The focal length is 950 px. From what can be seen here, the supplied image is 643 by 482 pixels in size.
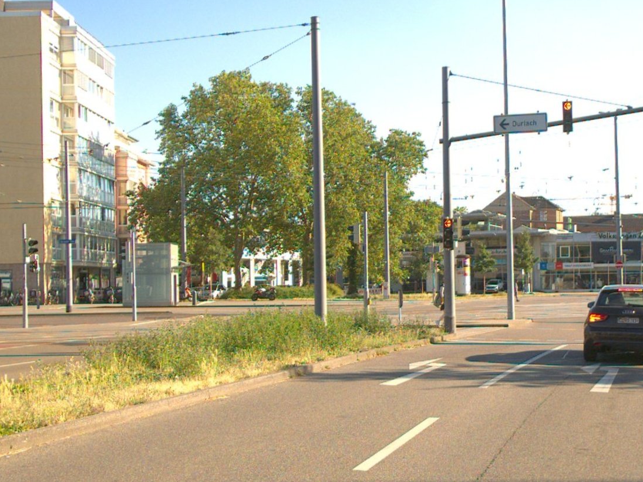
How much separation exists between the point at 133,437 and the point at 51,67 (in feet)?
253

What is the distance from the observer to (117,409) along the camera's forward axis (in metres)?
10.1

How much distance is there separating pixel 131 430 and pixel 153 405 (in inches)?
39.4

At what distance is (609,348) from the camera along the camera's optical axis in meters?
17.4

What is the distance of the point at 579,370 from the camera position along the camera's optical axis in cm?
1564

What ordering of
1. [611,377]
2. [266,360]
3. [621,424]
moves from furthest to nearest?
1. [266,360]
2. [611,377]
3. [621,424]

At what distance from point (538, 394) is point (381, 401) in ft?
6.96

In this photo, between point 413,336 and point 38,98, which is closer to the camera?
point 413,336

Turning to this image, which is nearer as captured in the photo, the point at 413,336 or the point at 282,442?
the point at 282,442

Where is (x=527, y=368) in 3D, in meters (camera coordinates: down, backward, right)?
(2.06, -15.77, 3.48)

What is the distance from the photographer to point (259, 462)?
794 cm

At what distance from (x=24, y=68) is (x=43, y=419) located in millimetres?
75467

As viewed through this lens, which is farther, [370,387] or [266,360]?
[266,360]

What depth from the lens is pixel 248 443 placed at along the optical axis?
28.5 ft

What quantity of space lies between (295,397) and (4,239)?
72.1 meters

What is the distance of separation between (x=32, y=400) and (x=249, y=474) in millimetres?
4901

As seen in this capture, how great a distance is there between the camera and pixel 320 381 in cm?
1378

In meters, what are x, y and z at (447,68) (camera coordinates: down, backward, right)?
(-4.71, -27.17, 3.62)

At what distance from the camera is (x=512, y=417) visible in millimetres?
10331

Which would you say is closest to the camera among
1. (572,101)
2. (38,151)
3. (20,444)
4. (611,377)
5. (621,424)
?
(20,444)

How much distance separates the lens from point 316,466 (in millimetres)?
7665

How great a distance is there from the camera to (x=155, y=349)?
54.9 feet

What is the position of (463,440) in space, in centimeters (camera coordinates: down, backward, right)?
(180, -886, 134)
